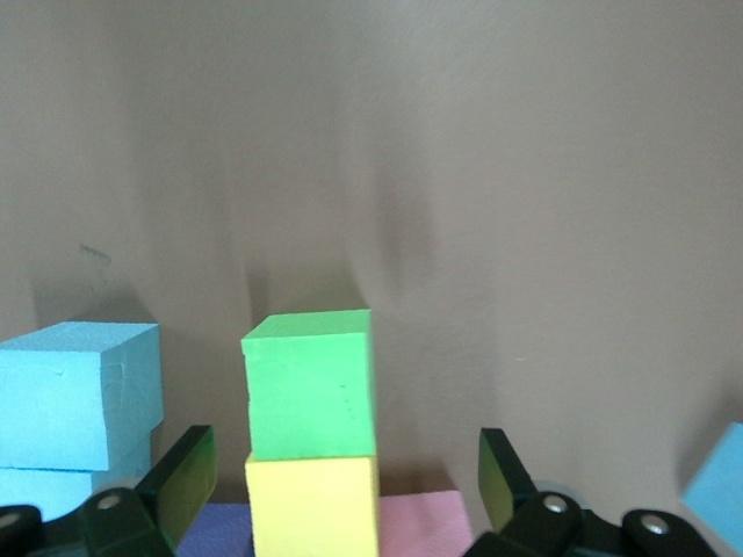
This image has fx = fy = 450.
The Euclidean distance from the gripper fingertips to the pale pink block at (424, 525) is 0.156 meters.
Reaching the light blue block at (81, 383) means the fingers travel 0.130 meters left, 0.010 meters up and 0.050 meters forward.
Measured left/right from the fingertips, the green block at (308, 360) sits 0.021 meters left.
Along the tool axis, the green block at (308, 360) sits beyond the tool tip by 0.047 meters.
To be aimed dead at the green block at (308, 360), I should move in my camera view up.
